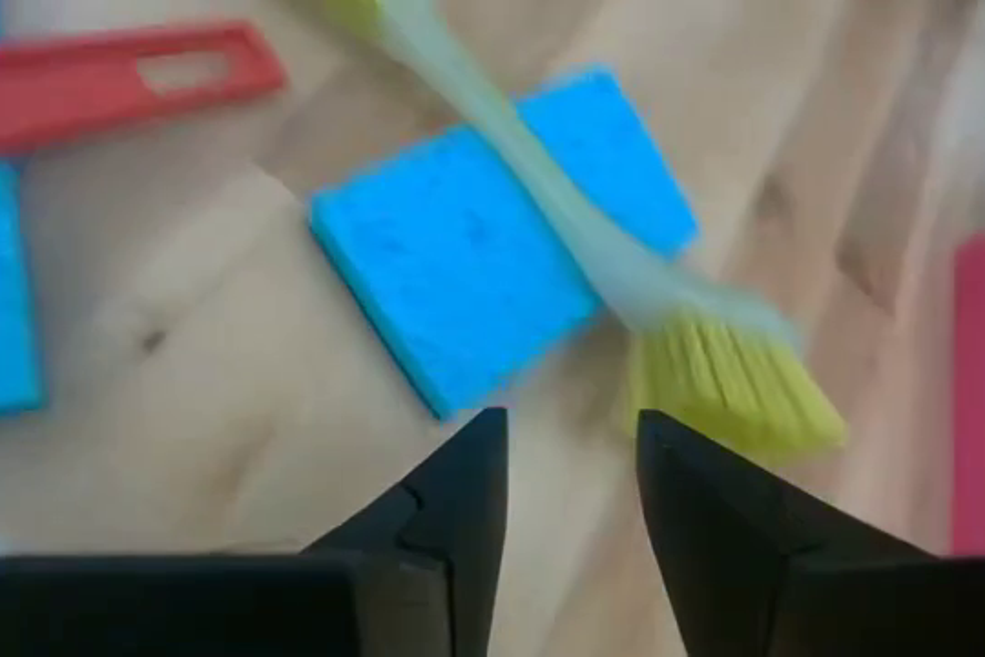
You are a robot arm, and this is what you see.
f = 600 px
1. If the yellow-green brush at (x=734, y=382) and the blue sponge at (x=500, y=256) swapped places, which way would the yellow-green brush at (x=734, y=382) have to move across the image, left or right?
Left
2. Suppose the blue sponge at (x=500, y=256) and the yellow-green brush at (x=734, y=382) switched positions. On which side of the yellow-green brush at (x=734, y=382) would the blue sponge at (x=500, y=256) then be, right or left?
Right
